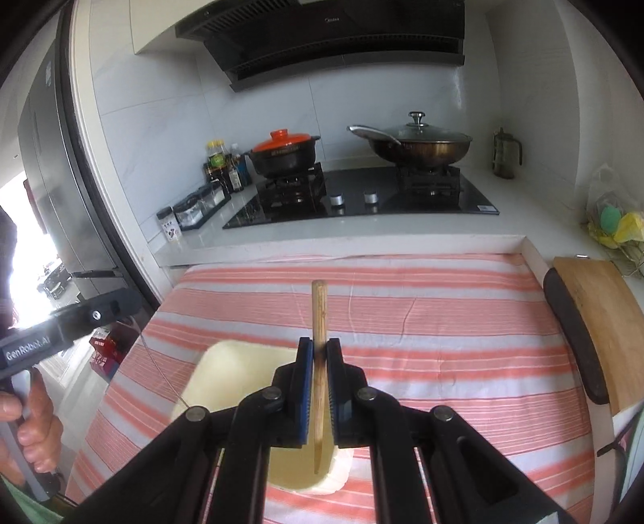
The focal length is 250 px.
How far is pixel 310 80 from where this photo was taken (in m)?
0.742

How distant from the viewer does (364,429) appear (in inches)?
2.70

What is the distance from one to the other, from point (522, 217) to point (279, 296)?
632mm

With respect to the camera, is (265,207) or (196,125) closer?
(265,207)

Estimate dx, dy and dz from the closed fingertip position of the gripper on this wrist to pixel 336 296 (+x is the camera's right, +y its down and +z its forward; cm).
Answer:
(3.3, -0.3, 32.8)

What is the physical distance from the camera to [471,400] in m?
0.247

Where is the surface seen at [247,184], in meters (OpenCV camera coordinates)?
(-0.313, -0.421, 1.013)

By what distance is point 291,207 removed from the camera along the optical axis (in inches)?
27.09

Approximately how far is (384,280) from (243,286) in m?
0.302

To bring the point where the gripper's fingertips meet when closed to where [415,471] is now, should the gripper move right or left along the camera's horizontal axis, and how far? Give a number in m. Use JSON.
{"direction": "right", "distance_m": 0.023}

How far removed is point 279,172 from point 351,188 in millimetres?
226

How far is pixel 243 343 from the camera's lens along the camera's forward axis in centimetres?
25.2

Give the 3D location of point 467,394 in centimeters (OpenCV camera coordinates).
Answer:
(19.6, 15.1, 25.5)

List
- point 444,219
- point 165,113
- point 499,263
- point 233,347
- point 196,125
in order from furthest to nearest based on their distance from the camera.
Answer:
1. point 196,125
2. point 165,113
3. point 444,219
4. point 499,263
5. point 233,347

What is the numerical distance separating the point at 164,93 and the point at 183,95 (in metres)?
0.118

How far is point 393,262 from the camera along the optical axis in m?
0.500

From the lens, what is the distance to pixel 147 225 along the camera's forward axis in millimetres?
646

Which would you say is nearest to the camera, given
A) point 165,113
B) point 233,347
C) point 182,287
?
point 233,347

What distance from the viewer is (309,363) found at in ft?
0.334

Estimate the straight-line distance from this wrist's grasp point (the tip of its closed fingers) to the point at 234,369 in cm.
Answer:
16.6

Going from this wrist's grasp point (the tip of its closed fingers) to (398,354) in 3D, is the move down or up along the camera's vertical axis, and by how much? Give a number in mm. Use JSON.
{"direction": "down", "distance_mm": 74}

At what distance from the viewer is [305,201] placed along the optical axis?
2.314ft

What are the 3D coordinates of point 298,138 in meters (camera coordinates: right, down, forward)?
(-0.059, -0.420, 0.658)

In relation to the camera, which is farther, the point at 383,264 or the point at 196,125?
the point at 196,125

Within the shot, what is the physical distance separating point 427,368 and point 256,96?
110.7cm

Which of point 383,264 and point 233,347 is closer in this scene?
point 233,347

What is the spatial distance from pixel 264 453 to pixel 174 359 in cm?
44.4
